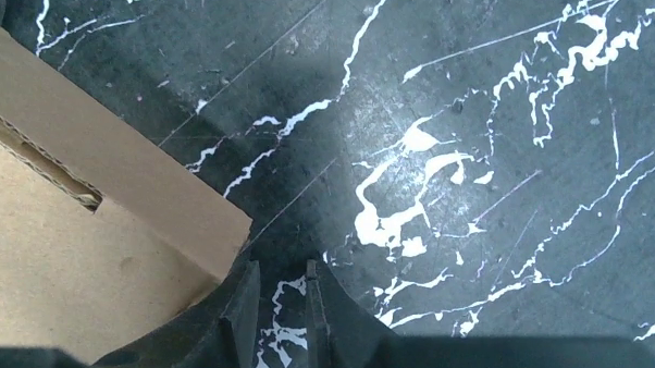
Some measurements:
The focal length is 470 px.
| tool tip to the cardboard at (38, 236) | 2.7 inches. |
